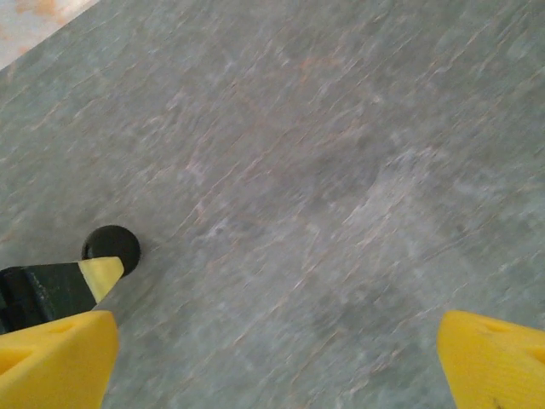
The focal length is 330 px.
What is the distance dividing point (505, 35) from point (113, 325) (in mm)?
352

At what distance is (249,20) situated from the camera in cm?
36.4

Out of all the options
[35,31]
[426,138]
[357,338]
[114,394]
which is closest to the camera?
[357,338]

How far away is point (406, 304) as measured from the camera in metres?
0.253

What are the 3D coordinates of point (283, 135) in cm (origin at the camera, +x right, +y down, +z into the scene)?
(0.7, -6.3, 31.7)

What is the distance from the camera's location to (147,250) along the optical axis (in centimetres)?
32.9

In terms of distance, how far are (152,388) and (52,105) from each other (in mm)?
362

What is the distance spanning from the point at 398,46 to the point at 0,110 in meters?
0.508

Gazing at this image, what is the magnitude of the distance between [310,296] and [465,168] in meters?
0.162

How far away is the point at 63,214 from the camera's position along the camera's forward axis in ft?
1.221

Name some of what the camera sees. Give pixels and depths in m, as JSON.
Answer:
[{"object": "case", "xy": [111, 247], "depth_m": 0.296}]

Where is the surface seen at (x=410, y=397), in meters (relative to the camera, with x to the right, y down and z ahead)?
(0.097, 0.141, 0.238)

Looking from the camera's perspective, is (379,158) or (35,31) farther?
(35,31)

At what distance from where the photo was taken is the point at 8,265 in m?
0.377

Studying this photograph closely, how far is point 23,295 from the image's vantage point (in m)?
0.229

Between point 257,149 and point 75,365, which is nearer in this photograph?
point 75,365

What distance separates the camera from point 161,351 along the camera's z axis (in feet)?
0.984

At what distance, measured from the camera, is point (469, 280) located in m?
0.245
